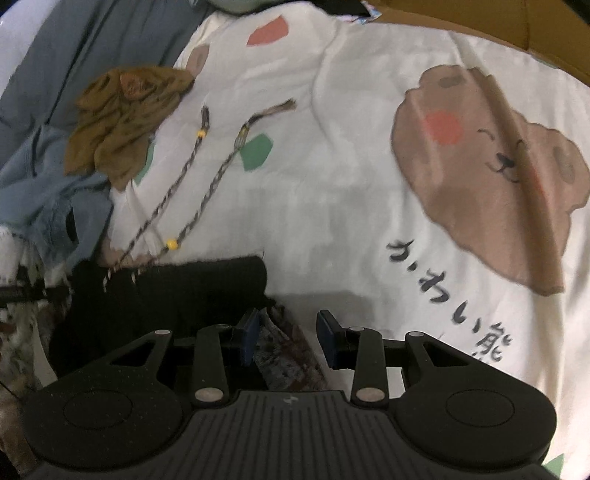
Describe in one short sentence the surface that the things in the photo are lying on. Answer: They are lying on a white sheet with a cartoon print.
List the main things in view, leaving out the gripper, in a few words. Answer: printed sheet, braided cord, brown cloth, blue fabric, black cloth, cardboard
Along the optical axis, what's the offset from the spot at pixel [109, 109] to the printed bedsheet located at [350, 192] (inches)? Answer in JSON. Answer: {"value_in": -6.1}
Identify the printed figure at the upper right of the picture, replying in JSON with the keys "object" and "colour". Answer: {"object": "cartoon bear face", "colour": "brown"}
